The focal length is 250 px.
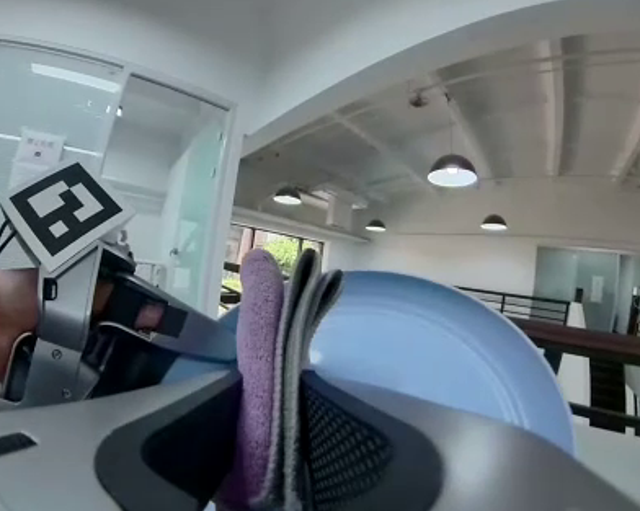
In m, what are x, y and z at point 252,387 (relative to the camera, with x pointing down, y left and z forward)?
(0.055, 0.027, 0.093)

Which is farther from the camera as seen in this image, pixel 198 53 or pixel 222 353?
pixel 198 53

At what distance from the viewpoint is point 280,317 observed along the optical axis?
0.355 ft

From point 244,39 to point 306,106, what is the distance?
1.31m

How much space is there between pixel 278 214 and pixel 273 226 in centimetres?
33.1

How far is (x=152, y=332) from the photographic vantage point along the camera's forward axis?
0.13 meters

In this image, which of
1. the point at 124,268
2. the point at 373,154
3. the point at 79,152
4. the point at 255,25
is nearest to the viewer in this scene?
the point at 124,268

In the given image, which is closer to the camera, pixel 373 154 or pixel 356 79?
pixel 356 79

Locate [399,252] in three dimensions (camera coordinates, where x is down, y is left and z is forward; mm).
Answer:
(-90, -2271, 7062)

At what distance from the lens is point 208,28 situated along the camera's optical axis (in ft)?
5.47

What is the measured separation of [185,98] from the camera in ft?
5.65

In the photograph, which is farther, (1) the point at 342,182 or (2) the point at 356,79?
(1) the point at 342,182

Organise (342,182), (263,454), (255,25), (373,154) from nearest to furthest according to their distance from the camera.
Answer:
(263,454) → (255,25) → (373,154) → (342,182)

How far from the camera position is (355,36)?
129.4 centimetres

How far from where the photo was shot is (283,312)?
0.11 meters

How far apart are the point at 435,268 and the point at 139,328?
276.28 inches

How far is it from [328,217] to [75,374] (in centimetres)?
529.0

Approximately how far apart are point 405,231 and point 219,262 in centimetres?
596.3

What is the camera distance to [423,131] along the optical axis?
4.11 m

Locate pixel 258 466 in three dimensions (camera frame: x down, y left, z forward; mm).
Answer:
(87, 22, 81)

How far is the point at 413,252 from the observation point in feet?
22.30

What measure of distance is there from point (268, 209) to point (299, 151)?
1.54m

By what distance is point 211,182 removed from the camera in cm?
201.3
